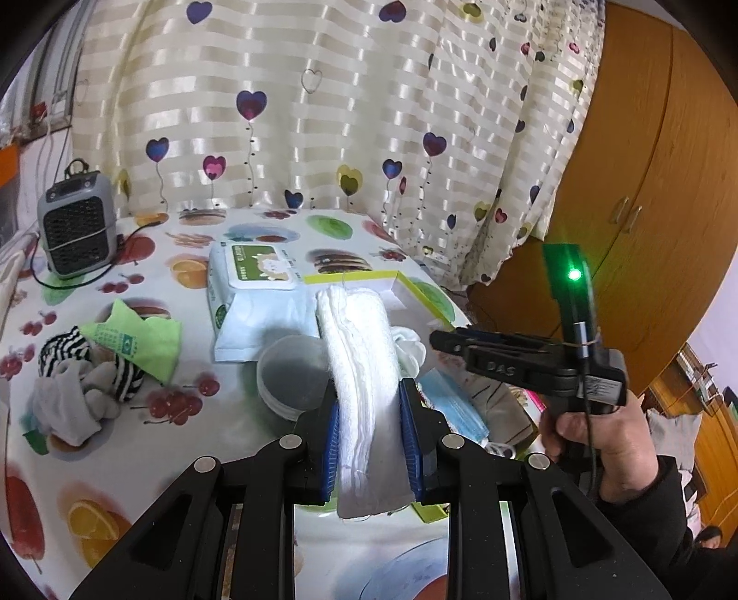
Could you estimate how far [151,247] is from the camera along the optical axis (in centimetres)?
32.7

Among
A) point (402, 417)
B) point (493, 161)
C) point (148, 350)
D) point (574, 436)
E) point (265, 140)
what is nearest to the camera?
point (402, 417)

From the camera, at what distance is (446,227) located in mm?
810

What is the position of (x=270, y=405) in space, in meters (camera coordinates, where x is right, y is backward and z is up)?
(-0.063, -0.170, -0.060)

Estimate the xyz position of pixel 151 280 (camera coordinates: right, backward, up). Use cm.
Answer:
(-27.4, -28.1, 4.2)

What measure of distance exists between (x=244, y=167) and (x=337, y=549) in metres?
0.619

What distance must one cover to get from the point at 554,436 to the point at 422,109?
0.694 metres

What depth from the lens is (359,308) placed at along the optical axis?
0.131 metres

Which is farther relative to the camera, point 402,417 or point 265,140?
point 265,140

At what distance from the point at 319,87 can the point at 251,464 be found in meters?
0.587

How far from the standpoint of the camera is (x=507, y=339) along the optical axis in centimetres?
25.2

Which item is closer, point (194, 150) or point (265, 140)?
point (194, 150)

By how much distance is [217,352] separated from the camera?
0.210 metres

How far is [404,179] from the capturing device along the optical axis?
2.181ft

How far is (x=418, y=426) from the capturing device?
87mm

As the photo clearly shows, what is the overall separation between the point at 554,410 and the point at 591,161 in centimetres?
93.5

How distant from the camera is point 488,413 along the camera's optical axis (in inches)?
9.40

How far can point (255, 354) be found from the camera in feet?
0.737

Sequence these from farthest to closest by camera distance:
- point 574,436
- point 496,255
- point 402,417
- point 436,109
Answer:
1. point 496,255
2. point 436,109
3. point 574,436
4. point 402,417

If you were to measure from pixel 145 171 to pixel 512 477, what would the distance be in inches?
24.12

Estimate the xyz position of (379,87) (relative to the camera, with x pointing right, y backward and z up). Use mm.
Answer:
(23, -451, 468)

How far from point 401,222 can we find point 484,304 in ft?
1.761

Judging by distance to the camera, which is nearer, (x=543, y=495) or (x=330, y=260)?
(x=543, y=495)
